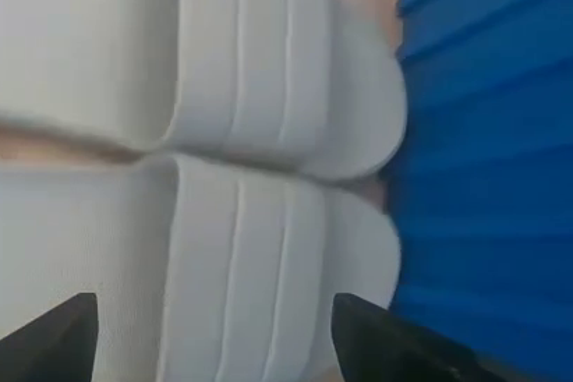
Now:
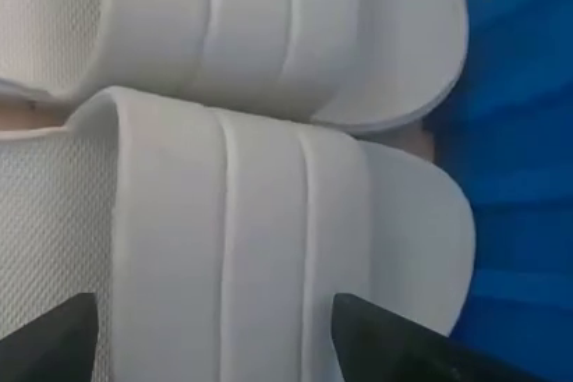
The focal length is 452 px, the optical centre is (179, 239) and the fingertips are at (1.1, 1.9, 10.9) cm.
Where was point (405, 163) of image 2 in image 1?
[355, 208]
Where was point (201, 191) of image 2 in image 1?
[221, 221]
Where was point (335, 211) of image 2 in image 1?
[301, 242]
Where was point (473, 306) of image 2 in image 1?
[397, 307]
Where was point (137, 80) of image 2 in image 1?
[188, 147]
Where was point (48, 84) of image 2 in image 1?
[131, 141]
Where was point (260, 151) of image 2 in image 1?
[259, 203]
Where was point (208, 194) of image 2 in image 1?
[225, 228]
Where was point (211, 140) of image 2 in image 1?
[230, 195]
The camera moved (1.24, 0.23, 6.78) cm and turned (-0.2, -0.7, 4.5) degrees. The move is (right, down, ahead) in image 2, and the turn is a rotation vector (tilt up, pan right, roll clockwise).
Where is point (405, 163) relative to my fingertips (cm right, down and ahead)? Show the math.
Match in image 1: (355, 208)
Lens distortion: small
Corrected for the turn = (355, 208) rotated by (0.2, 0.7, -4.5) degrees = (358, 192)
Parallax in x = 358 - 405 = -47 px
Pixels from centre = 358 - 179 = 179 px
Depth = (focal length * move right - pixels from centre * move ahead) / parallax = (452 * 1.24 - 179 * 6.78) / (-47) = (560.48 - 1213.62) / (-47) = -653.14 / (-47) = 13.9 cm
Right of the camera = (x - centre x) * depth / focal length = (405 - 179) * 13.9 / 452 = 7.0 cm
Down from the camera = (y - centre y) * depth / focal length = (163 - 239) * 13.9 / 452 = -2.3 cm
Offset = (right, down, depth) - fingertips = (7.0, -2.3, 13.9) - (1.1, 1.9, 10.9) = (5.9, -4.2, 3.0) cm
If I closed now, would that point be between the fingertips? no
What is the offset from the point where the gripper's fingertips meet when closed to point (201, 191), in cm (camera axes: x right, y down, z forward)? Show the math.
Match in image 1: (221, 221)
Lens distortion: small
Corrected for the turn = (221, 221) rotated by (0.2, 0.7, -4.5) degrees = (225, 216)
Parallax in y = 216 - 191 = 25 px
Pixels from centre = 216 - 239 = -23 px
Depth = (focal length * move down - pixels from centre * move ahead) / parallax = (452 * 0.23 - (-23) * 6.78) / 25 = (103.96 - (-155.94)) / 25 = 259.9 / 25 = 10.4 cm
Right of the camera = (x - centre x) * depth / focal length = (201 - 179) * 10.4 / 452 = 0.5 cm
Down from the camera = (y - centre y) * depth / focal length = (191 - 239) * 10.4 / 452 = -1.1 cm
Offset = (right, down, depth) - fingertips = (0.5, -1.1, 10.4) - (1.1, 1.9, 10.9) = (-0.6, -3.0, -0.5) cm
If I closed now, would that point be between the fingertips? no
